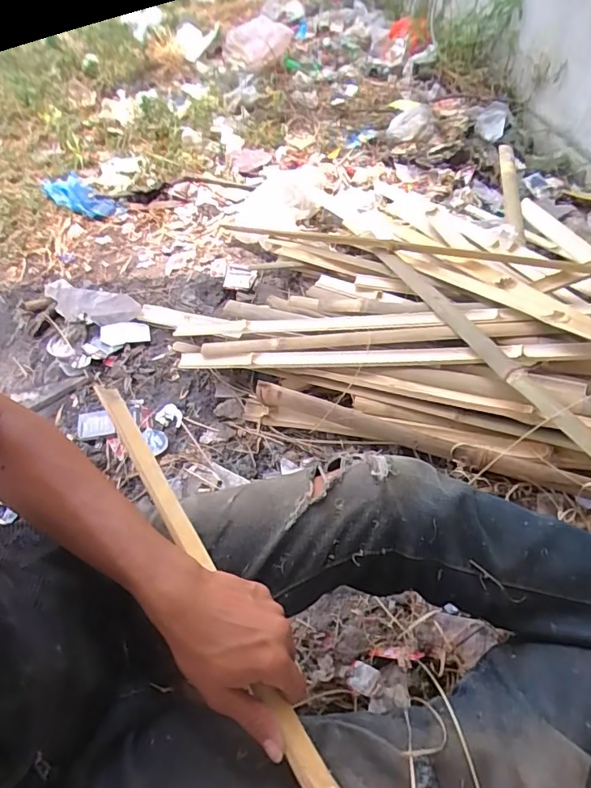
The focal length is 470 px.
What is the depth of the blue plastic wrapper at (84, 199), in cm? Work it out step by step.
Opposite edges: (48, 180), (104, 218)
True span ≈ 19.1 cm
Apparent span = √((104 − 48)² + (218 − 180)²) = 68 px
Distance = focal length × true span ÷ apparent span = 470 × 19.1 ÷ 68 = 132.0 cm
